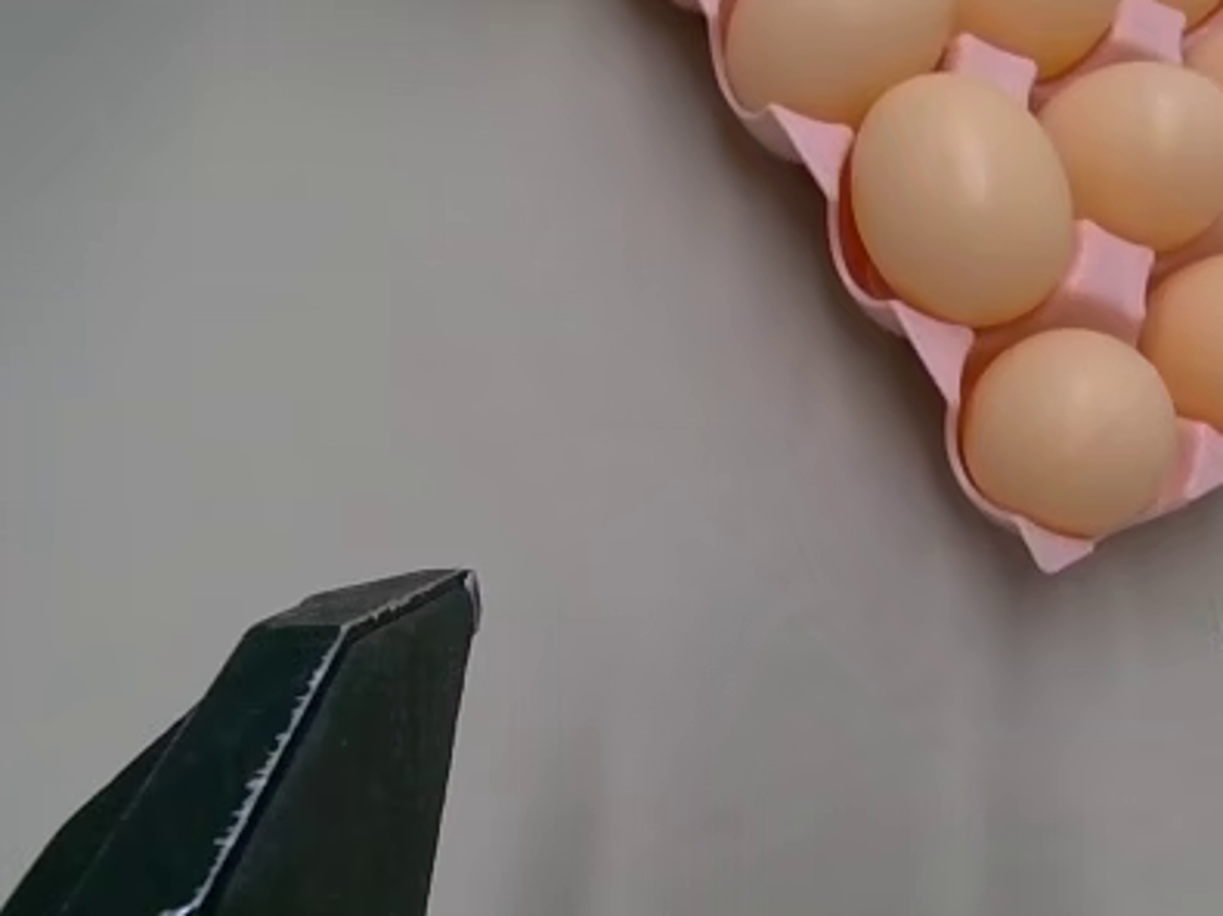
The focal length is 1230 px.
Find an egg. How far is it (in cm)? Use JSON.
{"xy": [955, 174], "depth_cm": 22.1}
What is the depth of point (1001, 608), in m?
0.244
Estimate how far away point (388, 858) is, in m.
0.079
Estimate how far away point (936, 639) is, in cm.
23.8
